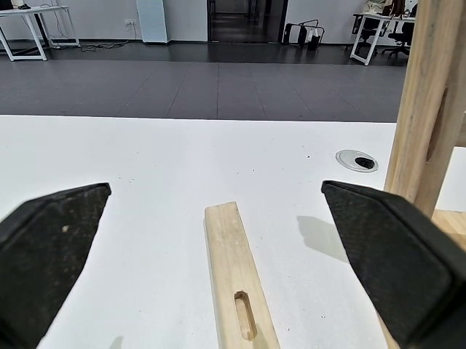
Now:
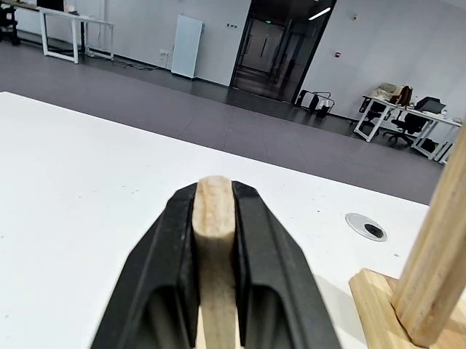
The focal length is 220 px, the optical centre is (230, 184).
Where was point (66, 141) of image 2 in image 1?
[59, 148]
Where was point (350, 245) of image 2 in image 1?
hidden
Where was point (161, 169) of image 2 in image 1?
[152, 153]
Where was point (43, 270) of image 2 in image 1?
hidden
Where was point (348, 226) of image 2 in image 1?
[338, 164]
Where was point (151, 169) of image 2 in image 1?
[143, 155]
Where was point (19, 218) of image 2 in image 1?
hidden
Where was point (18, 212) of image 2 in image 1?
hidden
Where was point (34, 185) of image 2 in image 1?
hidden
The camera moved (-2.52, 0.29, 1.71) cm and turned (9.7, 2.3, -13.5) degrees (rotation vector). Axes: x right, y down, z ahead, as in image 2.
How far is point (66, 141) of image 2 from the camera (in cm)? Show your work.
Match in image 1: (59, 148)
Lens distortion: small
Corrected for the turn = (59, 148) rotated by (-9.7, -2.3, 13.5) degrees = (59, 145)
Parallax in x = 59 - 66 = -7 px, too small to triangulate
Depth by eye ~ 34.1 cm
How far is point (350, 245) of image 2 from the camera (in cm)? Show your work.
Match in image 1: hidden, so can't triangulate
Depth by eye ~ 29.8 cm
